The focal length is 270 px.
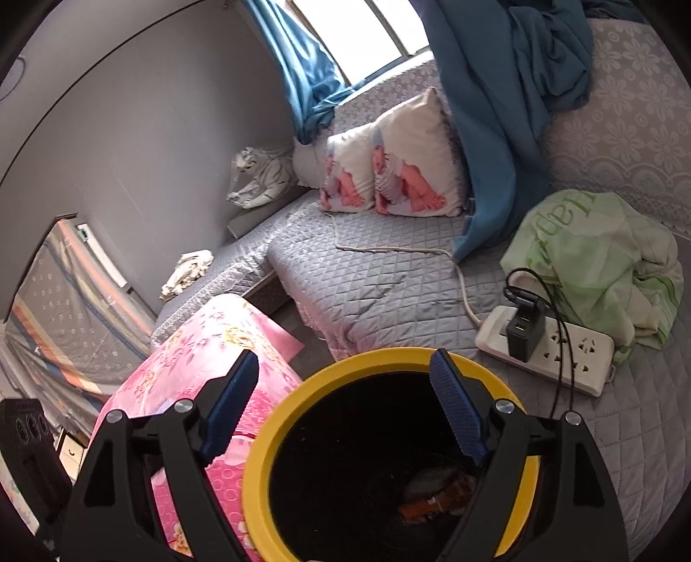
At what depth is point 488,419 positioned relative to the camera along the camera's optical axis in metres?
0.067

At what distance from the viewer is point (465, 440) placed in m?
0.071

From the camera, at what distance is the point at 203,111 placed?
1.755 meters

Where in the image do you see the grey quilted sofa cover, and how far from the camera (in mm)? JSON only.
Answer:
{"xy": [380, 281], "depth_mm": 598}

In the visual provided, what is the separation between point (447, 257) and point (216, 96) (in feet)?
8.027

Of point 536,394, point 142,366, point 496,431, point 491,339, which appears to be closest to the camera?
point 496,431

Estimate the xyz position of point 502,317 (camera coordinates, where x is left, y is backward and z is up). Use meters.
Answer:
(-0.221, -0.325, -0.051)

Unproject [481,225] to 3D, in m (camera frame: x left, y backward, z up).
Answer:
(-0.263, -0.459, 0.108)

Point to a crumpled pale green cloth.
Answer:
(600, 259)

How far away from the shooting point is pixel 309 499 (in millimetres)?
224

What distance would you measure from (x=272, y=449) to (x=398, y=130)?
0.845 meters

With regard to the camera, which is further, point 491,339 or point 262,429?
point 491,339

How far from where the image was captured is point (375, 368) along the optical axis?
281 millimetres

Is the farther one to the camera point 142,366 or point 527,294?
point 142,366

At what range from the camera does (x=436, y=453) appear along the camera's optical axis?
10.58 inches

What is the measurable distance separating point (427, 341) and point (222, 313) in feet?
1.587

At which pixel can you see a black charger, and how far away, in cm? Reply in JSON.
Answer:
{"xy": [524, 330], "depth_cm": 23.7}

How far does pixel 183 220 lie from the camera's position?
1.979m

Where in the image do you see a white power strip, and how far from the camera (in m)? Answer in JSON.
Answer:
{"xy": [546, 348], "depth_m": 0.250}

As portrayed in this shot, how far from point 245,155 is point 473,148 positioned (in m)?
1.787

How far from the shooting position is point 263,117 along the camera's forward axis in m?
2.007
